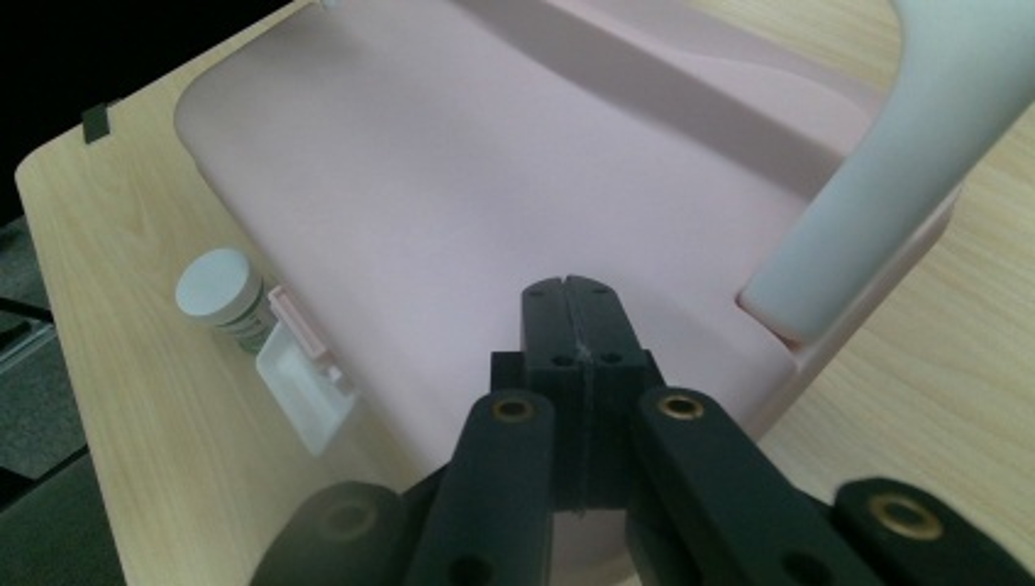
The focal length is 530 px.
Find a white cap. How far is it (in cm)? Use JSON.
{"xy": [220, 284], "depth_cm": 26.8}
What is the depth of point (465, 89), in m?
0.161
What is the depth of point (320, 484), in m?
0.266
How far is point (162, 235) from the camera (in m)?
0.371
